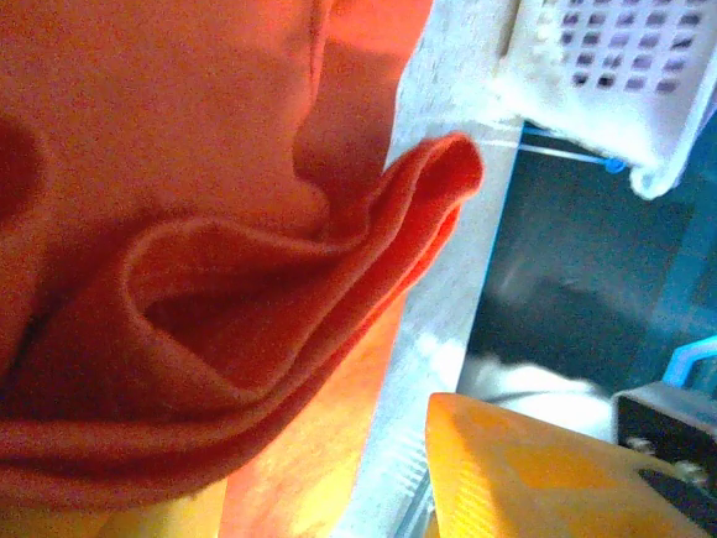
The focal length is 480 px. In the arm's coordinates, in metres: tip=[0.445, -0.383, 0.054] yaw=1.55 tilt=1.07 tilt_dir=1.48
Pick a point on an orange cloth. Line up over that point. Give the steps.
Orange cloth: pixel (168, 234)
Spot straight below the gripper: (284, 397)
Gap right in the picture ~ -0.005 m
Gap up in the picture ~ 0.035 m
Picture right, in the arm's axes = (cos(yaw), sin(yaw)) = (cos(1.55), sin(1.55)) = (0.021, 1.000)
Picture up, in the arm's axes = (-sin(yaw), cos(yaw)) = (-1.000, 0.021)
Move = gap right * picture right + gap up * picture up = -0.005 * (0.021, 1.000) + 0.035 * (-1.000, 0.021) = (-0.035, -0.004) m
Target = tip + move = (0.445, -0.383) + (-0.035, -0.004) = (0.410, -0.387) m
Length of the move = sqrt((-0.035)**2 + (-0.004)**2) = 0.035 m
Already lined up (within 0.02 m)? 0.035 >= 0.02, so no
